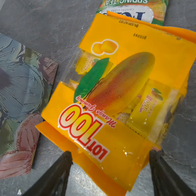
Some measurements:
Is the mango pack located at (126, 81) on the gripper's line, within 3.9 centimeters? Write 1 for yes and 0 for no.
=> 0
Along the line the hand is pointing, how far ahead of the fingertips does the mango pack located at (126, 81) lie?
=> 5 centimeters.
